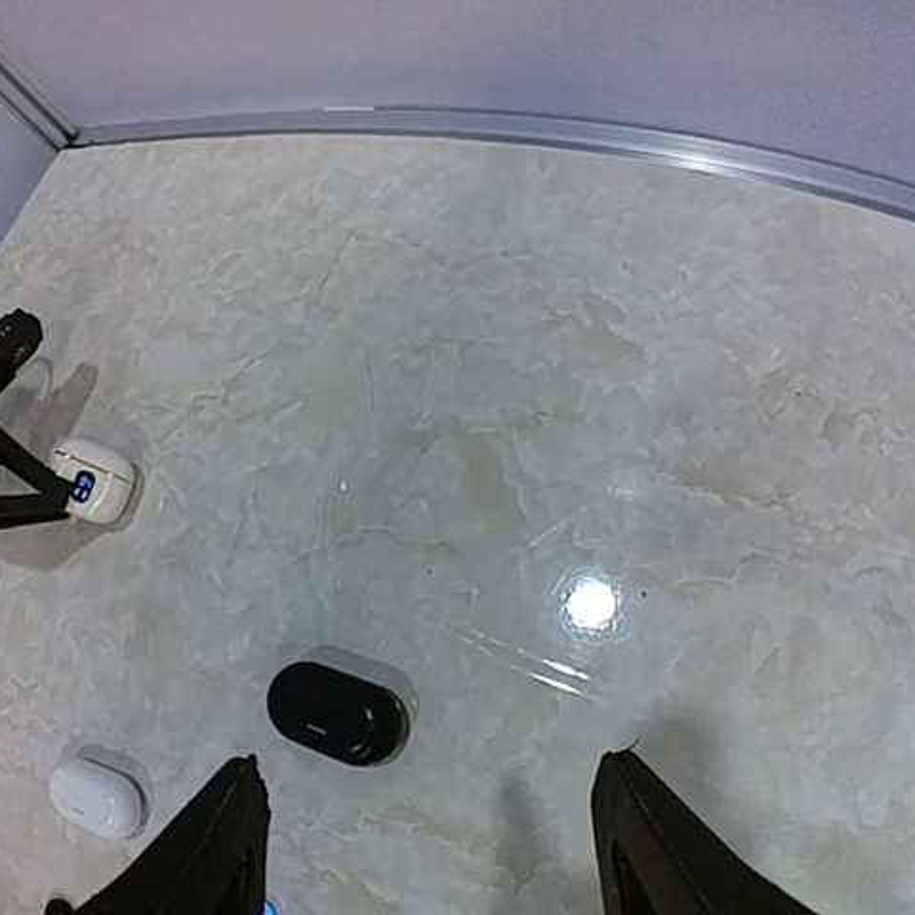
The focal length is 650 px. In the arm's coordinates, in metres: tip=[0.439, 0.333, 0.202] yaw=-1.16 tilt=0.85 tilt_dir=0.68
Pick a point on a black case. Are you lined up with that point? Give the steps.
Black case: pixel (338, 710)
Where the gripper would land if lowered straight down: (559, 727)
Error right in the image ≈ -0.094 m
Error up in the image ≈ 0.010 m
Image right, in the arm's axes = (cos(yaw), sin(yaw)) = (cos(-1.16), sin(-1.16)) = (0.399, -0.917)
Image up, in the arm's axes = (-sin(yaw), cos(yaw)) = (0.917, 0.399)
Move = error right × image right + error up × image up = -0.094 × (0.399, -0.917) + 0.010 × (0.917, 0.399) = (-0.028, 0.090) m
New position = tip + move = (0.439, 0.333) + (-0.028, 0.090) = (0.411, 0.423) m
Distance to move = √((-0.028)² + 0.090²) = 0.094 m
Lined up (within 0.02 m)? 0.094 ≥ 0.02, so no
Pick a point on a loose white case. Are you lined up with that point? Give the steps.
Loose white case: pixel (96, 795)
Where the gripper would land if lowered straight down: (559, 727)
Error right in the image ≈ -0.245 m
Error up in the image ≈ -0.048 m
Image right, in the arm's axes = (cos(yaw), sin(yaw)) = (cos(-1.16), sin(-1.16)) = (0.399, -0.917)
Image up, in the arm's axes = (-sin(yaw), cos(yaw)) = (0.917, 0.399)
Move = error right × image right + error up × image up = -0.245 × (0.399, -0.917) + (-0.048) × (0.917, 0.399) = (-0.142, 0.206) m
New position = tip + move = (0.439, 0.333) + (-0.142, 0.206) = (0.297, 0.539) m
Distance to move = √((-0.142)² + 0.206²) = 0.250 m
Lined up (within 0.02 m)? 0.250 ≥ 0.02, so no
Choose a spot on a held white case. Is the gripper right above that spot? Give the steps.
Held white case: pixel (96, 483)
Where the gripper would land if lowered straight down: (559, 727)
Error right in the image ≈ -0.257 m
Error up in the image ≈ 0.135 m
Image right, in the arm's axes = (cos(yaw), sin(yaw)) = (cos(-1.16), sin(-1.16)) = (0.399, -0.917)
Image up, in the arm's axes = (-sin(yaw), cos(yaw)) = (0.917, 0.399)
Move = error right × image right + error up × image up = -0.257 × (0.399, -0.917) + 0.135 × (0.917, 0.399) = (0.021, 0.290) m
New position = tip + move = (0.439, 0.333) + (0.021, 0.290) = (0.460, 0.623) m
Distance to move = √(0.021² + 0.290²) = 0.291 m
Lined up (within 0.02 m)? 0.291 ≥ 0.02, so no
